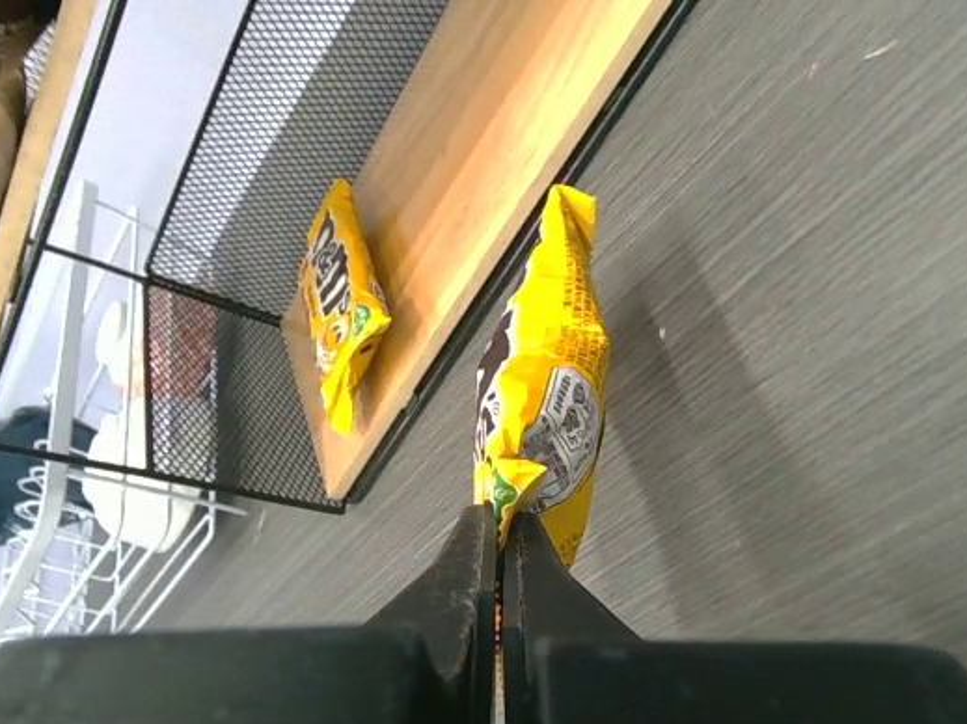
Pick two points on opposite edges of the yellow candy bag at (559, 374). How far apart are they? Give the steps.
True span ~ 2.8 cm
Endpoints: (479, 368), (606, 379)
Span in pixels = sqrt((606 - 479)**2 + (379 - 368)**2) = 127 px
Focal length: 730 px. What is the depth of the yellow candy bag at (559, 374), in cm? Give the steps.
Distance from the camera = focal length * true span / span in pixels = 730 * 2.8 / 127 = 16.1 cm
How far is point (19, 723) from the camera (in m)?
0.032
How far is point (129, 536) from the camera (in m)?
0.464
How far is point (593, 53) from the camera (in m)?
0.264
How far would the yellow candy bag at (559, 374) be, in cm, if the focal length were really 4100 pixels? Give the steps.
Distance from the camera = focal length * true span / span in pixels = 4100 * 2.8 / 127 = 90.4 cm
